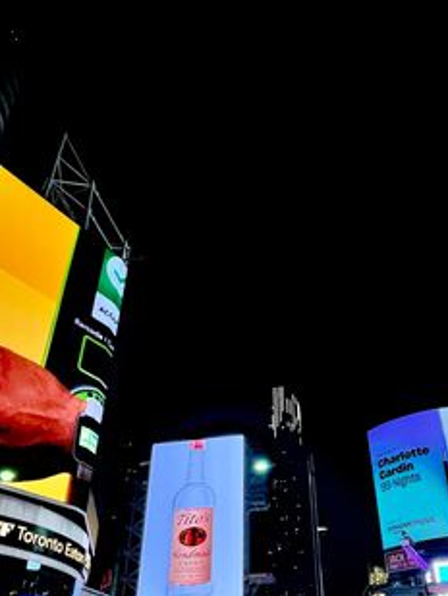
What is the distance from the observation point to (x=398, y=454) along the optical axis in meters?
62.4

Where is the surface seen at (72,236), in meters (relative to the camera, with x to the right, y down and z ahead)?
(-10.91, -3.84, 40.88)

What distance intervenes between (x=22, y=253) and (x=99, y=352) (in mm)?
8060

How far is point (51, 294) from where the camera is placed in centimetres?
3765

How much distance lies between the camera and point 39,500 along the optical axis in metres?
34.1

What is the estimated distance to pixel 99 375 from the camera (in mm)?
37719

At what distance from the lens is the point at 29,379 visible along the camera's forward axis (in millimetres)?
32928

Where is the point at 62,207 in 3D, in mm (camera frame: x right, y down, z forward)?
(-14804, -7544, 52862)

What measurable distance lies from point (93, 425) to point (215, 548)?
22.9 metres

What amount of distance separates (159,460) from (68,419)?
27688mm

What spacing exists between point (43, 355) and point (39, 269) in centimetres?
626

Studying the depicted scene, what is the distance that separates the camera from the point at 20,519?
32680mm

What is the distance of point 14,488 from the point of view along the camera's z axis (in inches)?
1298

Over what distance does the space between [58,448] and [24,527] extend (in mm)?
5840

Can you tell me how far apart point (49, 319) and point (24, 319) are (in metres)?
1.86

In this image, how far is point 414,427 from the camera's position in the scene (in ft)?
207

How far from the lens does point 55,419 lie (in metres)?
32.8

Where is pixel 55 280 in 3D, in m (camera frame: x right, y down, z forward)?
(-11.59, -0.62, 38.26)
